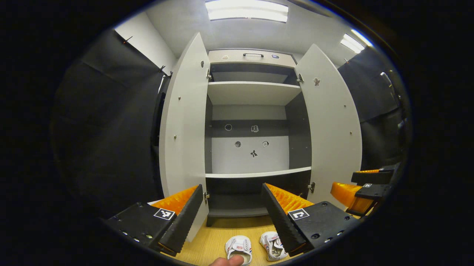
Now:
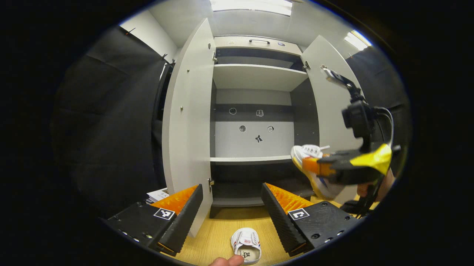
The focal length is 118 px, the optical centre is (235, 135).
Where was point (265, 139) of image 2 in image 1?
[260, 154]
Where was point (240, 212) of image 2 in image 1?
[235, 223]
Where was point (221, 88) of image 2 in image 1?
[216, 104]
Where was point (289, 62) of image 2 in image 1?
[283, 75]
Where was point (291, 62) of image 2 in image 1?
[285, 75]
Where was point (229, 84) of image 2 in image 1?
[224, 100]
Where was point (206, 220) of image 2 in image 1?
[203, 228]
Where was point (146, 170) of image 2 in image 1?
[145, 181]
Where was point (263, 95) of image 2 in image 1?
[258, 110]
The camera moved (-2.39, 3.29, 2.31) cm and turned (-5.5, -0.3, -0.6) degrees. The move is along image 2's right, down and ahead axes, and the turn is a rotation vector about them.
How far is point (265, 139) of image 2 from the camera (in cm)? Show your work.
Same point in image 1: (260, 154)
Lens distortion: small
With the camera's turn undone = (260, 154) rotated by (5.5, 0.3, 0.6) degrees = (260, 143)
Disparity in x = 260 - 265 = -5 px, too small to triangulate
Depth by eye ≈ 69.3 cm
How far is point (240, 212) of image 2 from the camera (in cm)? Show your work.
Same point in image 1: (235, 223)
Lens distortion: too large to triangulate
Depth by eye ≈ 44.0 cm
